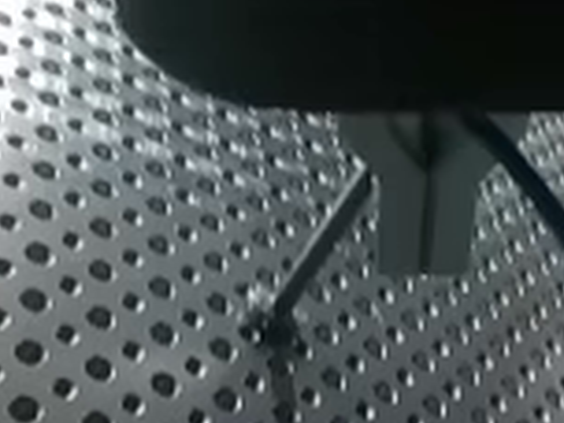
Prompt: Looking at this photo, what's the depth of the point at column 217, row 291?
Response: Roughly 373 mm.

Prompt: What's the camera's distance to the point at column 283, row 224?
Response: Roughly 421 mm.

Prompt: How far does the camera sit from the thin post located at column 320, row 243?
Response: Roughly 355 mm.

